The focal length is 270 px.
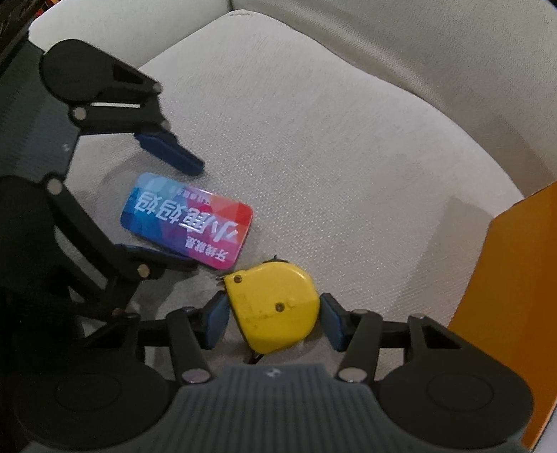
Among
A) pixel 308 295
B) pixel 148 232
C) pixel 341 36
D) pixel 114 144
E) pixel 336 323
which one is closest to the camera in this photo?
pixel 336 323

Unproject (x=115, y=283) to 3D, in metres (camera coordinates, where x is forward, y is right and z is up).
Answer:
(0.108, -0.077, -0.026)

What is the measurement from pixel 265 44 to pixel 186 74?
3.81 inches

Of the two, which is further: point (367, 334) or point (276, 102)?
point (276, 102)

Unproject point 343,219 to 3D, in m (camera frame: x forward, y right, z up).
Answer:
(0.176, 0.043, 0.005)

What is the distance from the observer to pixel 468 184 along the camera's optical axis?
19.5 centimetres

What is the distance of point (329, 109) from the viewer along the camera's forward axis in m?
0.212

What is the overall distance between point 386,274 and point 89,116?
7.72 inches

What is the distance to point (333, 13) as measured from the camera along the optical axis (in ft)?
0.760

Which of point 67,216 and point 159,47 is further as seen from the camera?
point 159,47

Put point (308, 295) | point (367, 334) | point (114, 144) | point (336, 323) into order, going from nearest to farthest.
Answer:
point (367, 334), point (336, 323), point (308, 295), point (114, 144)

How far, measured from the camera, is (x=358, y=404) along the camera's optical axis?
43mm

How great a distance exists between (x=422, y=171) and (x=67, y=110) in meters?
0.243

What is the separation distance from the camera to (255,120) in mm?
204

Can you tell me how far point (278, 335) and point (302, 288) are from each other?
0.026 m

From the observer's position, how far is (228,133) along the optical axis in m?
0.199

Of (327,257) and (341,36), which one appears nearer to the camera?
(327,257)

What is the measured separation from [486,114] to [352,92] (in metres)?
0.148

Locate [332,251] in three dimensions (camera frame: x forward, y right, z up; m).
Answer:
(0.169, 0.035, -0.016)

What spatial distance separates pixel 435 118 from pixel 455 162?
0.056m

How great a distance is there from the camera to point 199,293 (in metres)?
0.158

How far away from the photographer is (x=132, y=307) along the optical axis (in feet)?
0.507

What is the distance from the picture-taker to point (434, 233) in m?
0.174
